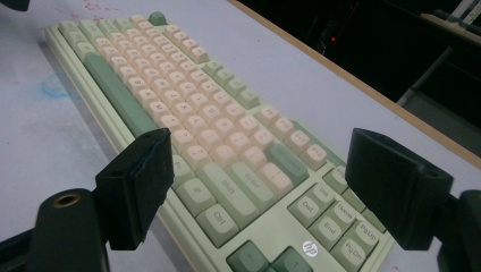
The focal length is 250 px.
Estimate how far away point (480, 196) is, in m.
0.062
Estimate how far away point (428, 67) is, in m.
1.342
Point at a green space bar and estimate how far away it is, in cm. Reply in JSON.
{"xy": [141, 125], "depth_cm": 18.7}
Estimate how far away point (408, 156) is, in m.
0.072
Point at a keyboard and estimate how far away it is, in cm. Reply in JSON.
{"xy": [262, 212], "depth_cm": 16.7}
